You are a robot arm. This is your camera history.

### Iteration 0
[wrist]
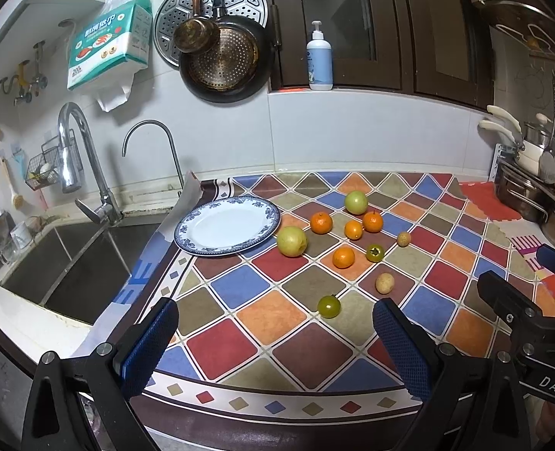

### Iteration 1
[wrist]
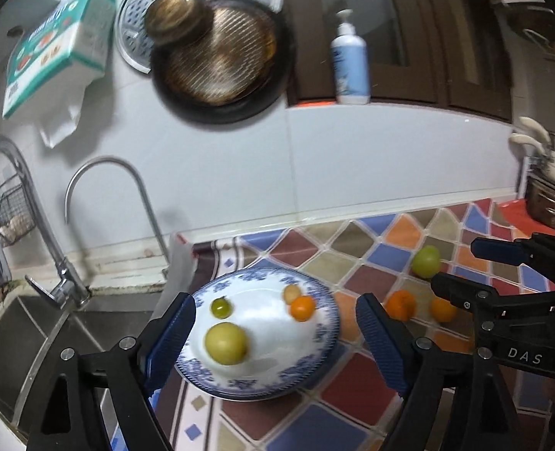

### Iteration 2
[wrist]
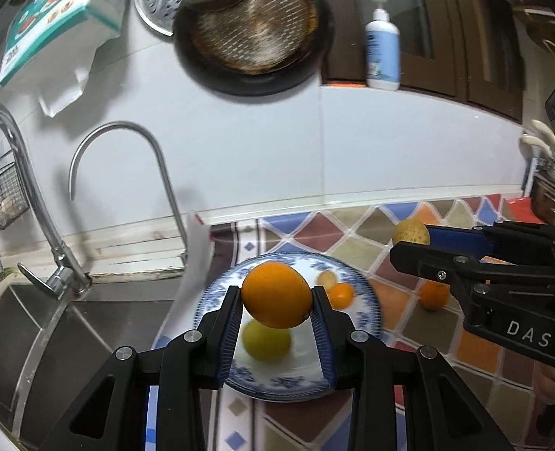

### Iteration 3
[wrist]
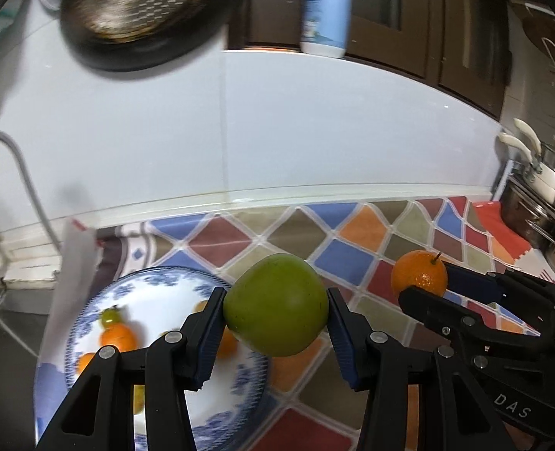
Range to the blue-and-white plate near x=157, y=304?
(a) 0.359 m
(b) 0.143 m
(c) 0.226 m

(c) 0.226 m

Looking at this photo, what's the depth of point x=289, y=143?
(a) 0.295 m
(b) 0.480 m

(a) 0.295 m

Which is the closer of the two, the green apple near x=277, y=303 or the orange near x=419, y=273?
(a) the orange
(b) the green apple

(b) the green apple

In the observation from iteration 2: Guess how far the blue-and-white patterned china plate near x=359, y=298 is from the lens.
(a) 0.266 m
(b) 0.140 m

(a) 0.266 m

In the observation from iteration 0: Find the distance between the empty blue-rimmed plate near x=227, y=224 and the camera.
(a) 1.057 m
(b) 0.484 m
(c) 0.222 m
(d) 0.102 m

(b) 0.484 m

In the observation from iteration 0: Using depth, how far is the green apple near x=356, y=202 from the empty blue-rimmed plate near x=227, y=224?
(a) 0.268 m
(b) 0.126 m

(a) 0.268 m

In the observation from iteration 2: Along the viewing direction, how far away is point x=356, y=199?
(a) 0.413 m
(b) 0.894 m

(a) 0.413 m

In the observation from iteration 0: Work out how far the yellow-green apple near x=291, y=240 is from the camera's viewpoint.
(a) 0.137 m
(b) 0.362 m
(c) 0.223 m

(b) 0.362 m

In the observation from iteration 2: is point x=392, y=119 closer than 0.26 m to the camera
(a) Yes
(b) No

(b) No

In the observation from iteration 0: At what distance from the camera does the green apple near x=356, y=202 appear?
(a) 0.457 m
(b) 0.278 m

(a) 0.457 m

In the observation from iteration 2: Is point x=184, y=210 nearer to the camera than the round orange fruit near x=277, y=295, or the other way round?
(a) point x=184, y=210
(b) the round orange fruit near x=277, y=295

(b) the round orange fruit near x=277, y=295

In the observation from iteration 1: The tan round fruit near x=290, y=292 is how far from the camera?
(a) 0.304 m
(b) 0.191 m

(a) 0.304 m

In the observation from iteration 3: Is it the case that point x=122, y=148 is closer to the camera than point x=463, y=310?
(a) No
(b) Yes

(a) No

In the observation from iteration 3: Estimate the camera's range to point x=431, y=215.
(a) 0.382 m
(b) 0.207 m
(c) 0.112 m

(a) 0.382 m

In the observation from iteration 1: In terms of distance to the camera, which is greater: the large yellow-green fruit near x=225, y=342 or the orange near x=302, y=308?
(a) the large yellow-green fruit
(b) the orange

(b) the orange

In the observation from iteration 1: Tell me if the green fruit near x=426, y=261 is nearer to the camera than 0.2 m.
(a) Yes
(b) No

(b) No

